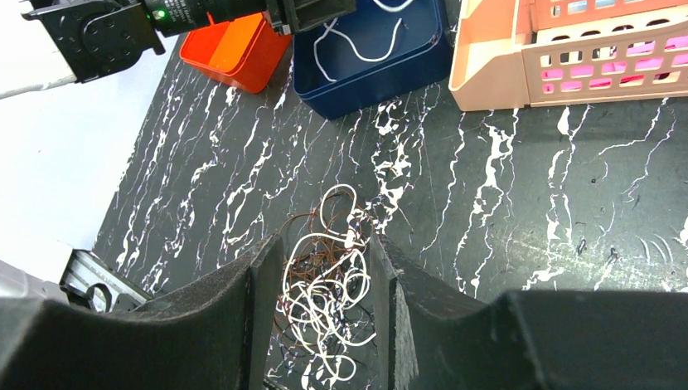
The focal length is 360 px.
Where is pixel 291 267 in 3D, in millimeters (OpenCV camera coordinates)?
(-64, 89, 438)

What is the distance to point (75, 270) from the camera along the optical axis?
28.49 inches

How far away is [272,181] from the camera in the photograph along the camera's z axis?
498mm

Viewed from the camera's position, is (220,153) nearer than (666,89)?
No

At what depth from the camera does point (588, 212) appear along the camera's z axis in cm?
29.6

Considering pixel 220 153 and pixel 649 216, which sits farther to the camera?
pixel 220 153

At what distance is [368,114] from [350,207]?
0.12 metres

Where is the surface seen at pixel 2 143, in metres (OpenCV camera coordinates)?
(-0.588, -0.088, 0.612)

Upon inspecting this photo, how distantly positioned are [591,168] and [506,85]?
3.99 inches

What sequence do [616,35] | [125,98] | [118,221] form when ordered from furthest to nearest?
[125,98], [118,221], [616,35]

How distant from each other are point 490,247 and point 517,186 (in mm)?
62

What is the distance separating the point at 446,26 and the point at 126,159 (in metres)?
0.67

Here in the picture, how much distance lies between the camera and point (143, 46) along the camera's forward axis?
12.68 inches

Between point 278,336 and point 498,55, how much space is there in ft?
1.20

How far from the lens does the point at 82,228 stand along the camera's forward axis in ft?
2.41

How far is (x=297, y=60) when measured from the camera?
463mm

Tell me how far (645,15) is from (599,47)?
0.354 feet

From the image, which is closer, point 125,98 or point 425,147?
point 425,147

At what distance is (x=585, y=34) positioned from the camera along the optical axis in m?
0.34

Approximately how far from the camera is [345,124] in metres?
0.46

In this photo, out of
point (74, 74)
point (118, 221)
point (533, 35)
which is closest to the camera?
point (74, 74)

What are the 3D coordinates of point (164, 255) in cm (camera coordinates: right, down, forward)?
(-29.2, 9.9, 57.9)

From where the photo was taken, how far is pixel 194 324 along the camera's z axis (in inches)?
2.39
